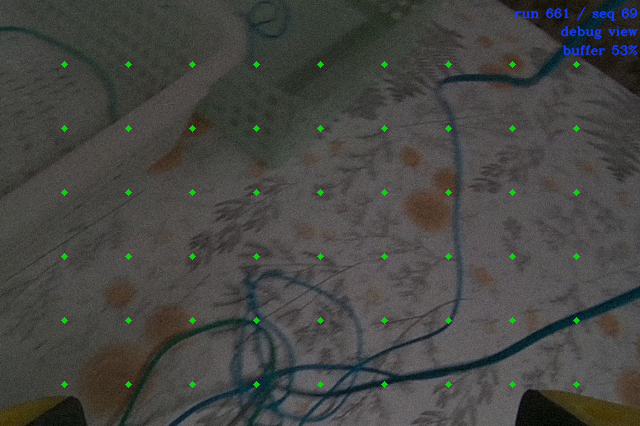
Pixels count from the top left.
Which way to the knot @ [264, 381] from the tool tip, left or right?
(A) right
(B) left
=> (B) left
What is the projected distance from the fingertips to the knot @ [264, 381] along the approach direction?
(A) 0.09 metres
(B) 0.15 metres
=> (B) 0.15 metres
